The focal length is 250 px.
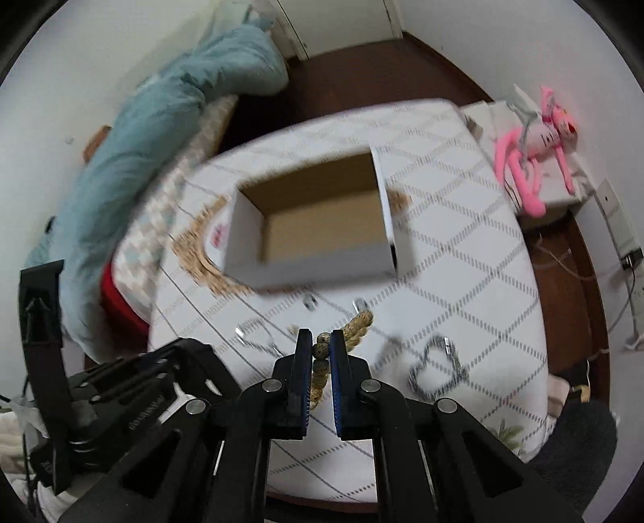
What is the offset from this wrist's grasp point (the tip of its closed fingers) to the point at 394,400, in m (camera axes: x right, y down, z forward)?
(0.022, 0.004, -0.061)

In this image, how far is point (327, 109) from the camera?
114.9 centimetres

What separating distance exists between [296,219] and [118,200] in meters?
0.428

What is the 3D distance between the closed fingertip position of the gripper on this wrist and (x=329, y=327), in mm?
146

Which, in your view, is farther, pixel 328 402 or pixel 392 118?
pixel 392 118

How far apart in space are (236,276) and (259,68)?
1000mm

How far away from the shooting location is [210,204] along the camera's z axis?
0.431 meters

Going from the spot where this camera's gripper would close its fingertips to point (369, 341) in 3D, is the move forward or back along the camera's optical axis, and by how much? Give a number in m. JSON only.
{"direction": "forward", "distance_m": 0.124}

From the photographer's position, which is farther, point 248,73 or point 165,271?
point 248,73

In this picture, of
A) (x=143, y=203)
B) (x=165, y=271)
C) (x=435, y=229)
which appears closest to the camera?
(x=435, y=229)

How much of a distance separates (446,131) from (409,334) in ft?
1.048

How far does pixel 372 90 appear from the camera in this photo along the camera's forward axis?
3.638ft

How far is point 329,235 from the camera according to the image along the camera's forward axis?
1.027 feet

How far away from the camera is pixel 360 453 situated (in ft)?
0.688

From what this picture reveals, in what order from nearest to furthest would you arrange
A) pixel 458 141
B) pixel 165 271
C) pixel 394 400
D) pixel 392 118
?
pixel 394 400
pixel 458 141
pixel 392 118
pixel 165 271

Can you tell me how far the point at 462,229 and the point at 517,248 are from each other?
7.5cm

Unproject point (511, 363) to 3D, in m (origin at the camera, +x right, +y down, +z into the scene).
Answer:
(0.200, 0.094, 0.189)

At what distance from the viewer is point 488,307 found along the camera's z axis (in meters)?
0.219

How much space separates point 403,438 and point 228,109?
38.23 inches

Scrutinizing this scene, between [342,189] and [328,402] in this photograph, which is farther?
[342,189]

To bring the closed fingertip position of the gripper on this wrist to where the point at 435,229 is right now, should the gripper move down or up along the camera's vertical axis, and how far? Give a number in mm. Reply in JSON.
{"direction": "up", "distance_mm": 89}

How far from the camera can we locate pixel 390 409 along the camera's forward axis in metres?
0.064

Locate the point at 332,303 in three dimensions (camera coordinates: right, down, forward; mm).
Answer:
(14, 35, 282)

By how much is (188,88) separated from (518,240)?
838 mm

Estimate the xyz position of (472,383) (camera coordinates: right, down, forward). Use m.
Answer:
(0.154, 0.112, 0.199)

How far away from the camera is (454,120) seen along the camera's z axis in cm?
31.6

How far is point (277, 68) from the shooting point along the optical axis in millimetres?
955
